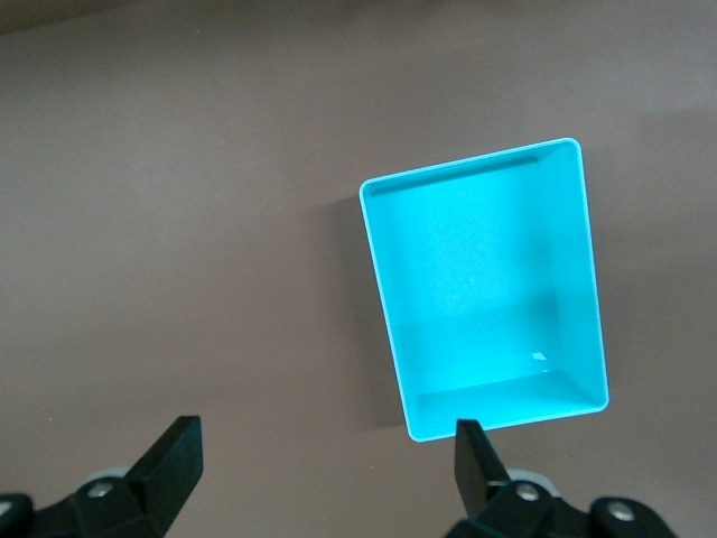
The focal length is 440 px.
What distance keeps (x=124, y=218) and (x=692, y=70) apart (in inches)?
29.89

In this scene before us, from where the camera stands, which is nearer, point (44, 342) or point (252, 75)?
point (252, 75)

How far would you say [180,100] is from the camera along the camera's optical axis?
1.859 ft

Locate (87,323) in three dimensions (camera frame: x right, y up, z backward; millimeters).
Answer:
(-397, -76, -623)

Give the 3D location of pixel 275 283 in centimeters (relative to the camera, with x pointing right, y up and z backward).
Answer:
(-11.9, -1.7, -60.0)

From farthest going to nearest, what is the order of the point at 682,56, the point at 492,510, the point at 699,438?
the point at 699,438
the point at 682,56
the point at 492,510

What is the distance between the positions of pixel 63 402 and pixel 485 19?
0.798 m

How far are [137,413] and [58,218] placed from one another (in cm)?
30.3

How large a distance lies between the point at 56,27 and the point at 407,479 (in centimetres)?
78.1

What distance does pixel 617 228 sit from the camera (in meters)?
0.565

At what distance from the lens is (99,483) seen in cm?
10.6

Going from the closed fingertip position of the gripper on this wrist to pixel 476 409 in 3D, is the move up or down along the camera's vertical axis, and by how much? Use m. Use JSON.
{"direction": "down", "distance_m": 0.118}

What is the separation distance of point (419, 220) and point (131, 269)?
1.336 ft

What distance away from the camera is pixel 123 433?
0.649m

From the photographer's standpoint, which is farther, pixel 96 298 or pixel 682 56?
pixel 96 298

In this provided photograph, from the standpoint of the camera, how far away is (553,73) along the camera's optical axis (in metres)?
0.539

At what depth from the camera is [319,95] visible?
1.829ft

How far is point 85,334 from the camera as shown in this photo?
2.056 feet

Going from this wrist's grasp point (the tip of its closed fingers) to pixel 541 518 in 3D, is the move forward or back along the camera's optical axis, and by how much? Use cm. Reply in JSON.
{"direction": "back", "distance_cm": 6.8}

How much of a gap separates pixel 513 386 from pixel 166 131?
57.8 centimetres

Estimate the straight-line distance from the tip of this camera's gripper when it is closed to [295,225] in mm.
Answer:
446

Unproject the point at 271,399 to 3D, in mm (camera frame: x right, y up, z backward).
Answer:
(-130, -187, -629)

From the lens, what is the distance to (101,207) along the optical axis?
1.953 feet

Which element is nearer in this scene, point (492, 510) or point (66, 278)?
point (492, 510)

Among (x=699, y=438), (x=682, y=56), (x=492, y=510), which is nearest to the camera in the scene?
(x=492, y=510)

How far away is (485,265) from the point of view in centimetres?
58.0

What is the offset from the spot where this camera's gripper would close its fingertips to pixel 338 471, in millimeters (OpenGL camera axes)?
(-23, -238, -478)
